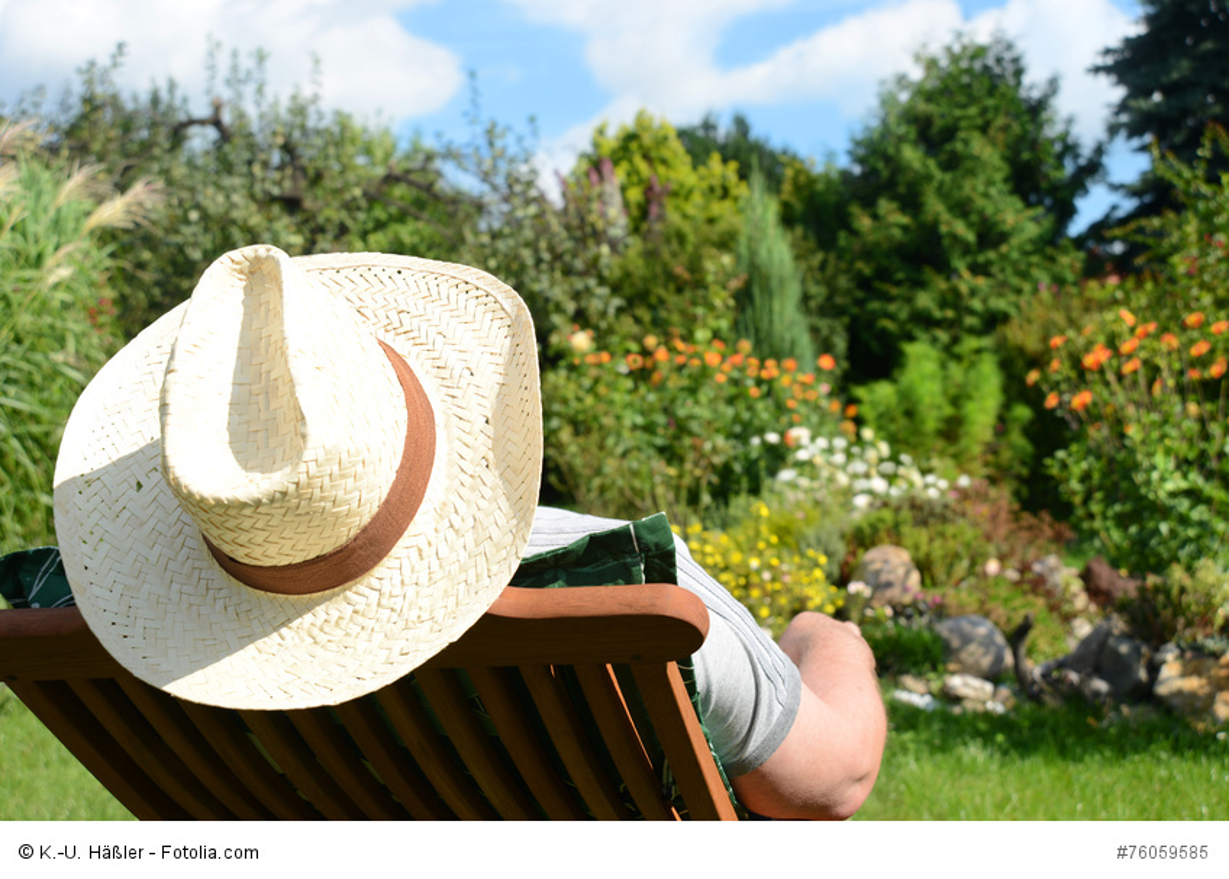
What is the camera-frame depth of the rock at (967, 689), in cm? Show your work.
Edge pixels: (942, 686), (994, 690)
Real span across the view ≈ 24.3 cm
Apparent span = √((994 − 942)² + (690 − 686)²) = 52 px
Focal length ≈ 930 px
Depth = focal length × real span ÷ apparent span = 930 × 24.3 ÷ 52 = 434.6 cm
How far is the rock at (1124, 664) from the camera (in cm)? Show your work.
Edge pixels: (1123, 635), (1123, 701)
Real span across the view ≈ 28.1 cm
Apparent span = 701 − 635 = 66 px
Depth = focal length × real span ÷ apparent span = 930 × 28.1 ÷ 66 = 396.0 cm
